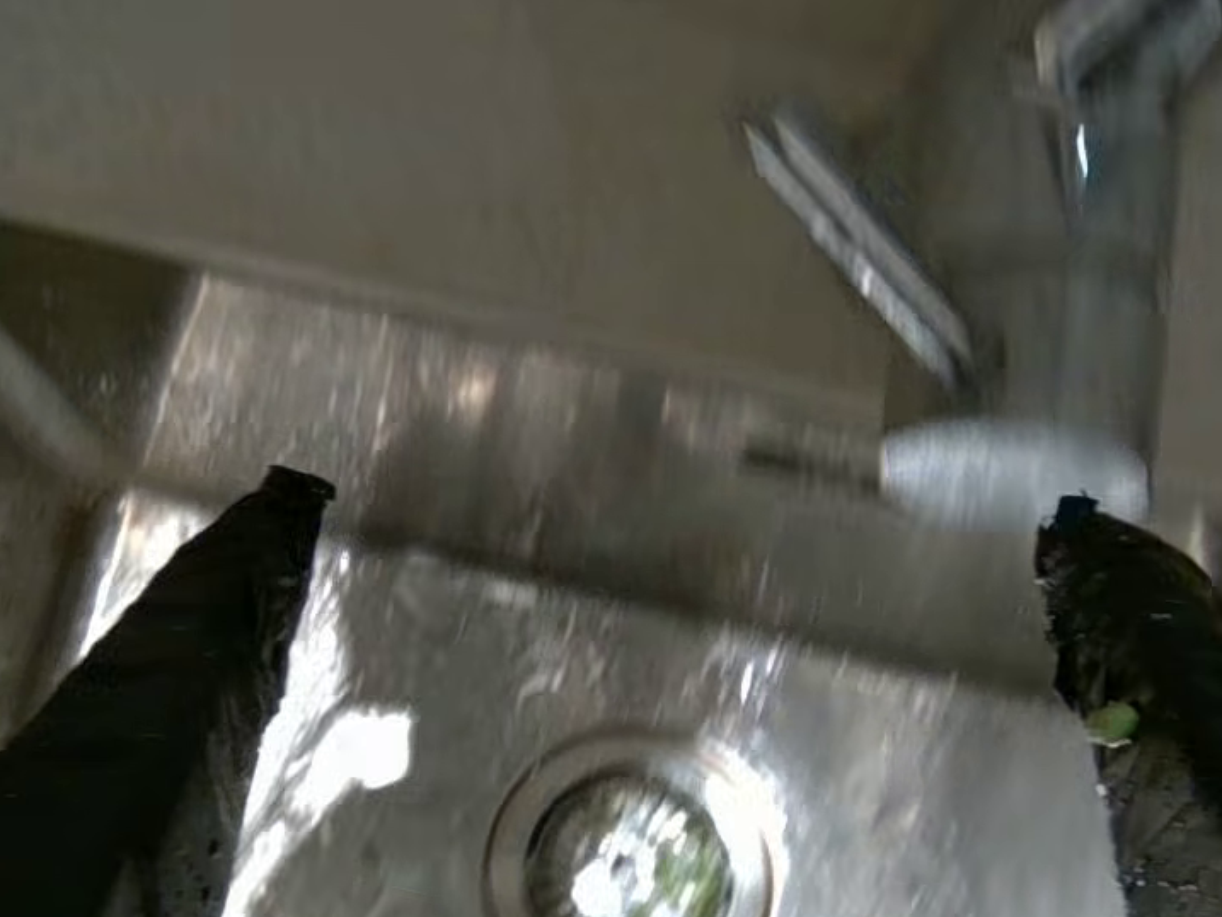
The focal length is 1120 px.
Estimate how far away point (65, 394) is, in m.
0.343
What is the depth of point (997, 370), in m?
0.170
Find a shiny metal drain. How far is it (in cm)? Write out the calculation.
Location: (629, 841)
Opposite edges: (488, 876), (772, 876)
Apparent size = 772 - 488 = 284 px
Physical size ≈ 11.3 cm
Distance = focal length * physical size / apparent size = 1120 * 11.3 / 284 = 44.6 cm
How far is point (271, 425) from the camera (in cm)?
34.1
